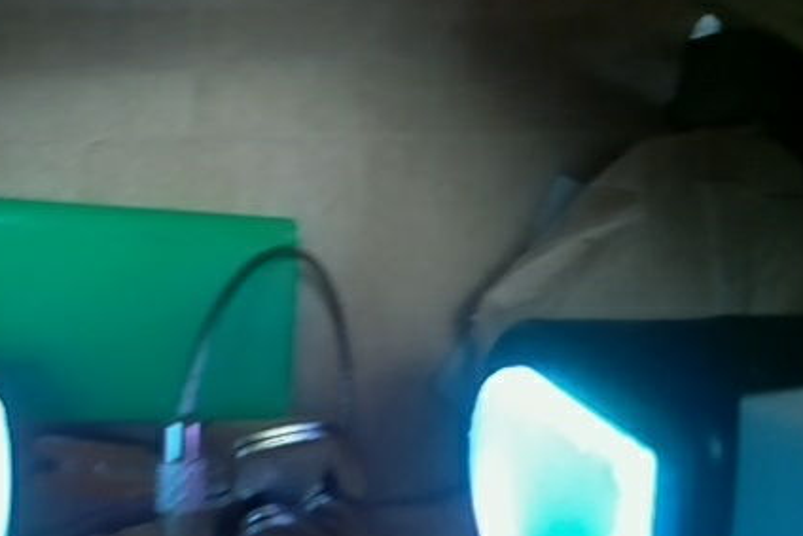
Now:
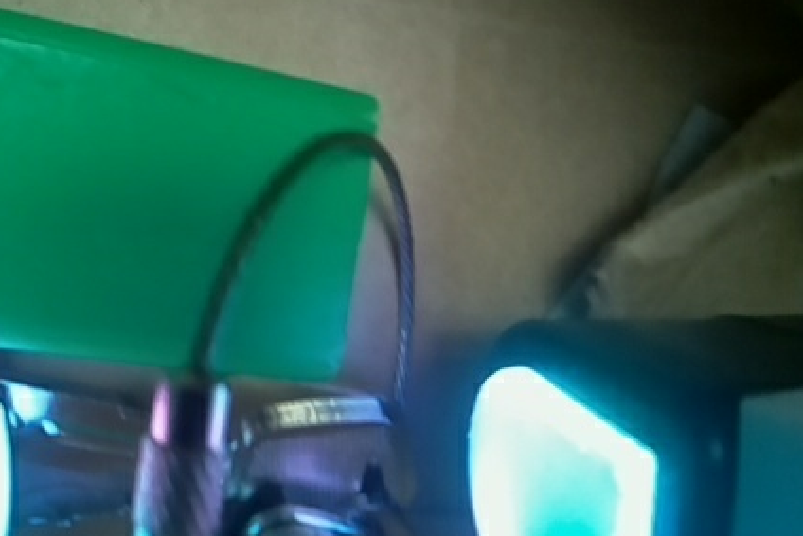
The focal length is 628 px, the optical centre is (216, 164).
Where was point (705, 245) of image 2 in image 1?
[575, 281]
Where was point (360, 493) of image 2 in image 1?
[323, 492]
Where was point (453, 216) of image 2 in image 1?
[374, 283]
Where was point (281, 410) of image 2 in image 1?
[252, 438]
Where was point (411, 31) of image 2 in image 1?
[330, 152]
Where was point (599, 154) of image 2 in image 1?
[483, 223]
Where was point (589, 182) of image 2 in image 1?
[477, 245]
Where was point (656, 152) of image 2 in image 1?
[529, 215]
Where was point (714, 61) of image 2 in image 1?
[573, 138]
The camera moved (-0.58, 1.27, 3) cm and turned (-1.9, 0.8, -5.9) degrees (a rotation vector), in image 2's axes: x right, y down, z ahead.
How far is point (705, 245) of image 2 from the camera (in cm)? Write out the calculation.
Same point in image 1: (575, 281)
Lens distortion: too large to triangulate
Depth by eye ≈ 8.0 cm
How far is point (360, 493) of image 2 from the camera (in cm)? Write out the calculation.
Same point in image 1: (323, 492)
Lens distortion: small
With the camera's turn undone = (323, 492) rotated by (1.9, -0.8, 5.9) degrees = (280, 474)
Parallax in x = 280 − 360 = -80 px
Pixels from centre = 280 − 216 = 64 px
Depth = (focal length × move right − pixels from centre × move ahead) ÷ parallax = (628 × (-0.58) − 64 × 3) ÷ (-80) = (-364.24 − 192) ÷ (-80) = -556.24 ÷ (-80) = 7.0 cm
